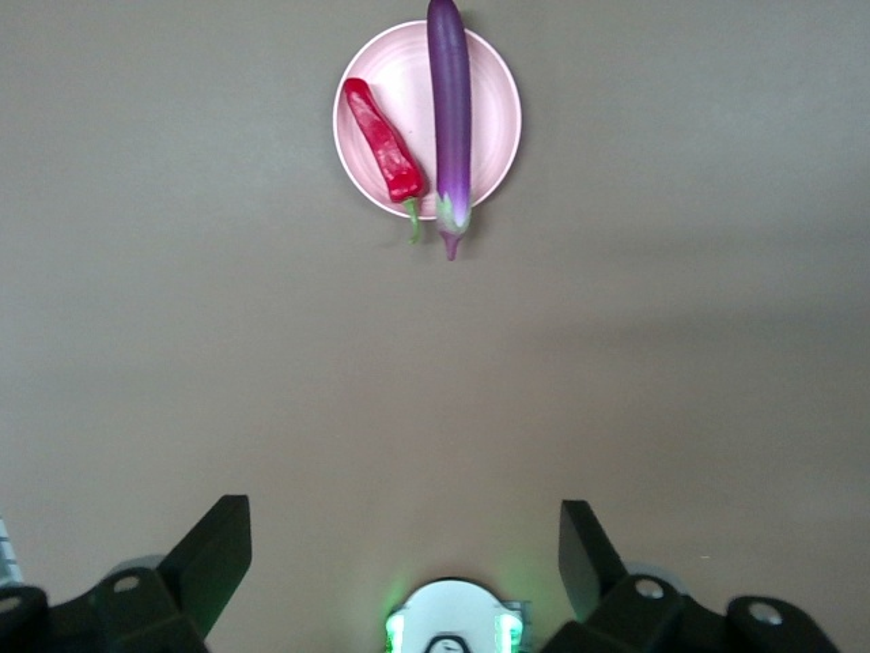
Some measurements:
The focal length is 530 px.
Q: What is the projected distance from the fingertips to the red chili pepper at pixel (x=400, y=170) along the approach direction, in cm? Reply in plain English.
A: The along-axis distance from the fingertips to the red chili pepper at pixel (x=400, y=170) works out to 40 centimeters.
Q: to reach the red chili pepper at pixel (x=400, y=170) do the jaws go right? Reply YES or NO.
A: NO
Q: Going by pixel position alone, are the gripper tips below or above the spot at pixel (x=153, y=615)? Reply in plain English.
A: In the frame, the gripper tips are above the spot at pixel (x=153, y=615).
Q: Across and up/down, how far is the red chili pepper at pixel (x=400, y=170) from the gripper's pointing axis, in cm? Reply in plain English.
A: In the gripper's own frame, pointing the fingers straight at the red chili pepper at pixel (x=400, y=170) calls for a shift of 3 centimeters to the left and 20 centimeters up.
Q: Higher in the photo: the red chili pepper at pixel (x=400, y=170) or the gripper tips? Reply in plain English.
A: The red chili pepper at pixel (x=400, y=170) is higher in the photo.
